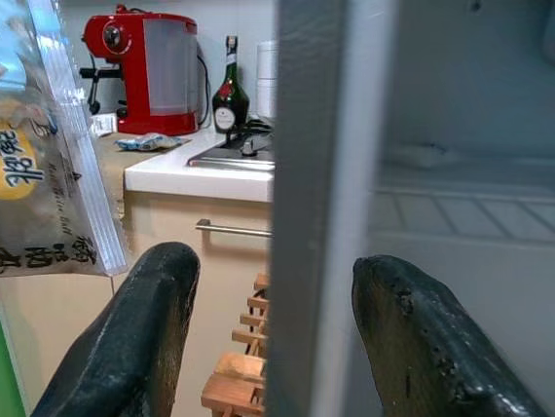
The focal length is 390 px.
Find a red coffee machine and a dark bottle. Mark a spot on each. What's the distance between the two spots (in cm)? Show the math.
Red coffee machine: at (153, 46), depth: about 82.6 cm
Dark bottle: at (231, 102), depth: about 86.9 cm
Offset in the image plane: about 19.5 cm
Depth offset = 86.9 - 82.6 = 4.3 cm
Total distance = sqrt(offset in the image plane^2 + depth offset^2) = sqrt(19.5^2 + 4.3^2) = 20.0 cm
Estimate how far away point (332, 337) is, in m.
0.162
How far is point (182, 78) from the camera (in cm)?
88.5
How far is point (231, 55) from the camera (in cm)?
85.8
